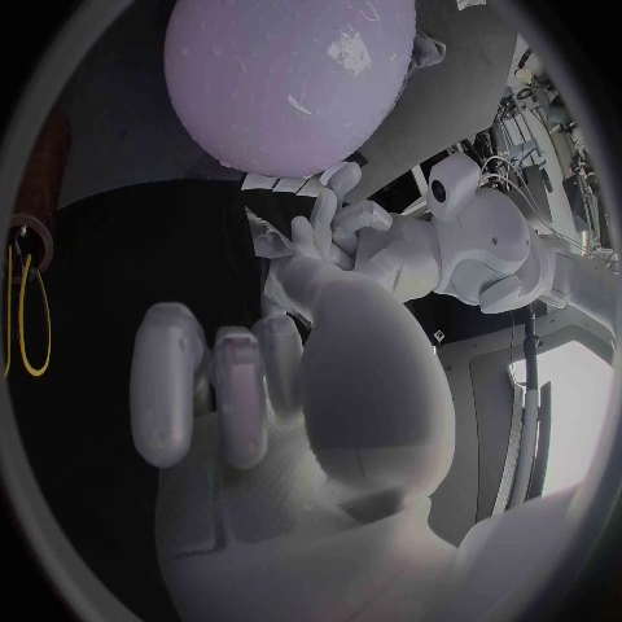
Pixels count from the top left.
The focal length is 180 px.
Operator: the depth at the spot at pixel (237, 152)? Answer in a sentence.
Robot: The spot at pixel (237, 152) sits about 8.3cm away.
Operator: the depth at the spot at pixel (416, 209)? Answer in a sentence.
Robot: The spot at pixel (416, 209) sits about 131.5cm away.
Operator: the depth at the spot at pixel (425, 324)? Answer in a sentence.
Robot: The spot at pixel (425, 324) sits about 243.6cm away.
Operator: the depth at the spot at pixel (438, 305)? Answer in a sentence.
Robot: The spot at pixel (438, 305) sits about 224.6cm away.
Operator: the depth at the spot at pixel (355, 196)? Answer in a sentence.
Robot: The spot at pixel (355, 196) sits about 59.7cm away.
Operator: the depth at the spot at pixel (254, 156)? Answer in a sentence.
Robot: The spot at pixel (254, 156) sits about 8.6cm away.
